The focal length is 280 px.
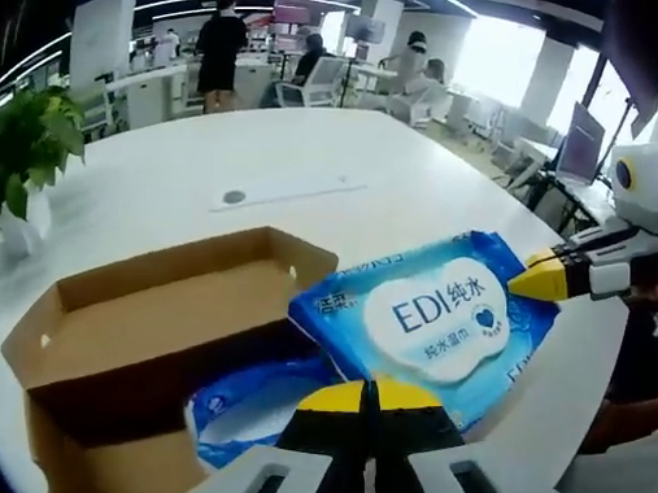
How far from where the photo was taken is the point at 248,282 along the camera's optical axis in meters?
0.266

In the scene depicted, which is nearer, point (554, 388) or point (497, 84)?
point (554, 388)

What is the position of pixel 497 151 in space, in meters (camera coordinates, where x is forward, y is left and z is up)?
(2.152, -1.575, 0.947)

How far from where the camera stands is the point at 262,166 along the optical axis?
1.777 ft

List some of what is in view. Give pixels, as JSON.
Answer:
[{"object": "open cardboard shoe box", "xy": [140, 326]}]

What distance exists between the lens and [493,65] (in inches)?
136.86

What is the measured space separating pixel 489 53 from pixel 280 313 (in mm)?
5630

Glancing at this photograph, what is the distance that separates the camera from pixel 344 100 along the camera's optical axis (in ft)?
12.062

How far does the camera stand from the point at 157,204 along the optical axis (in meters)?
0.416

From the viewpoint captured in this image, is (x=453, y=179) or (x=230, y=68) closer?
(x=453, y=179)

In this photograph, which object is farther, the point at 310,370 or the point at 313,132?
the point at 313,132

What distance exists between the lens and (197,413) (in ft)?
0.515

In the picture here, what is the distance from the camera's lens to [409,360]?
129 mm

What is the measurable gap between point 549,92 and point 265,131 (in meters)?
4.703

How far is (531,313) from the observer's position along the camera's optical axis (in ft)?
0.516

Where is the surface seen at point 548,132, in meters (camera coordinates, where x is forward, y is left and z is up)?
(2.960, -3.289, 1.850)

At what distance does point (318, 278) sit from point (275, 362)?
76mm

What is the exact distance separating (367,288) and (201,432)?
0.507 feet
